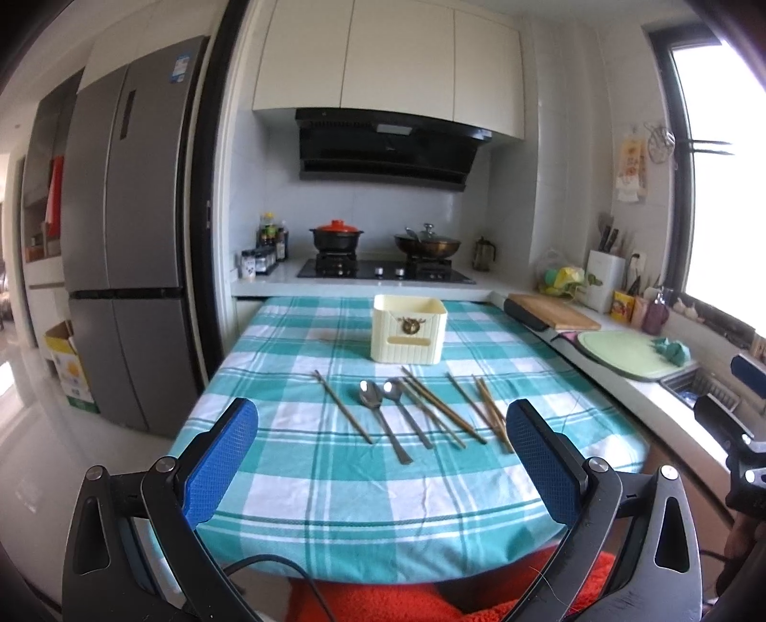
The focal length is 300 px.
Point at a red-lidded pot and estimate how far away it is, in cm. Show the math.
Position in the image: (336, 236)
Endpoints: (313, 235), (358, 237)
Size in the image = sqrt((358 - 313)**2 + (237 - 235)**2) = 45 px
Physical size ~ 20.4 cm
Depth = focal length * physical size / size in the image = 300 * 20.4 / 45 = 136.0 cm
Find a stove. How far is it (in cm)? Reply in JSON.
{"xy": [328, 264], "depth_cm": 127.8}
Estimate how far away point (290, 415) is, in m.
0.465
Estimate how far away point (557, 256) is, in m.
1.169
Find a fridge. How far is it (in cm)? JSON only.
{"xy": [129, 338], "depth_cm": 95.5}
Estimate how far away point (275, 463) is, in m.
0.358
